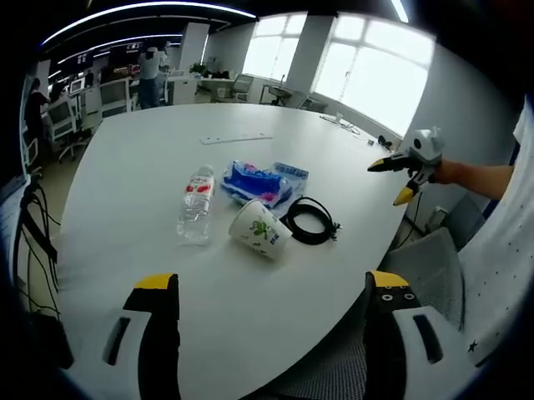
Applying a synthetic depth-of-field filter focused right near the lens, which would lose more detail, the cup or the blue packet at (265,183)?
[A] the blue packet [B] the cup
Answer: A
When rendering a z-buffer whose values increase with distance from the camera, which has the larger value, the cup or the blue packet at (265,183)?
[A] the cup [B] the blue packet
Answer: B
